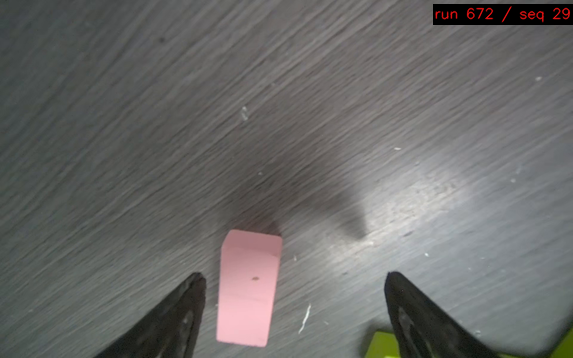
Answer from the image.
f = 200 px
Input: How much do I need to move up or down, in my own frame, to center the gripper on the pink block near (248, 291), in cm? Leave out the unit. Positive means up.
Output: -0.5
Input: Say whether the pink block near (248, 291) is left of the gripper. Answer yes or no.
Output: yes
